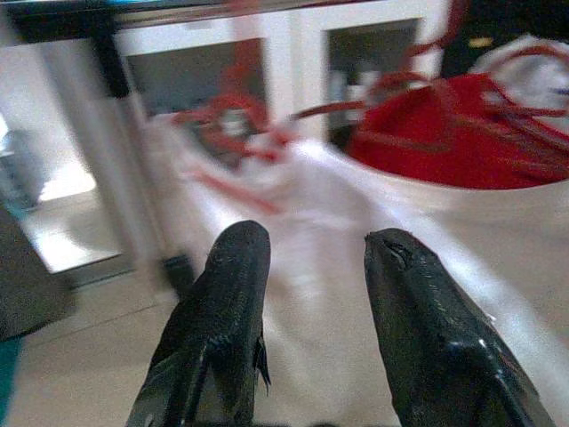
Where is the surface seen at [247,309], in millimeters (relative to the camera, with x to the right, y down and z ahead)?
(-7, 18, 68)

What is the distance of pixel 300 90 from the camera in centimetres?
76.5

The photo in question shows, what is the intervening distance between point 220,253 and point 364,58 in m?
0.876

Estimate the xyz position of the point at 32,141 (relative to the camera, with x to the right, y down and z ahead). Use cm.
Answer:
(-66.2, -18.5, 93.7)

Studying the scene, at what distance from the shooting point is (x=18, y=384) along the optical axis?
0.938m

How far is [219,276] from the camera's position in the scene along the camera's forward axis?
0.233 feet

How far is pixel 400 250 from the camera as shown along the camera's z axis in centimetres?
7.9

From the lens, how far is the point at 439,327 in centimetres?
6.2

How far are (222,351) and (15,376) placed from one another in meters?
1.210

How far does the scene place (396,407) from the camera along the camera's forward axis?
7.7 centimetres

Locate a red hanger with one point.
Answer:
(239, 124)

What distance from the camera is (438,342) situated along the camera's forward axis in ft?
0.199

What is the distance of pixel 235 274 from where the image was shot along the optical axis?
0.232 ft
